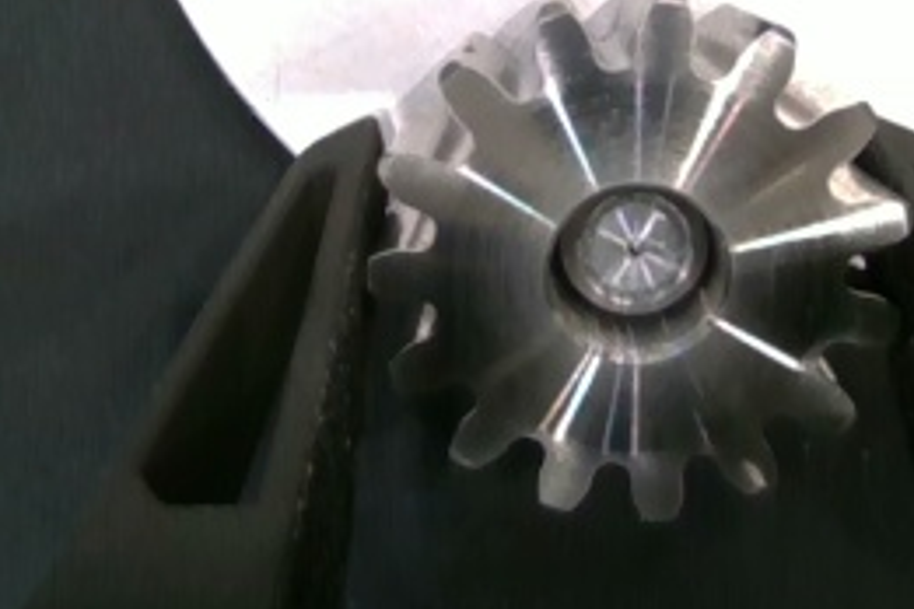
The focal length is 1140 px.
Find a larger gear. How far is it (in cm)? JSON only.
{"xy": [639, 204], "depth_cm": 10.0}
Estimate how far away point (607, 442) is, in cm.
10.6
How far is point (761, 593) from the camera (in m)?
0.149
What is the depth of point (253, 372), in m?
0.091
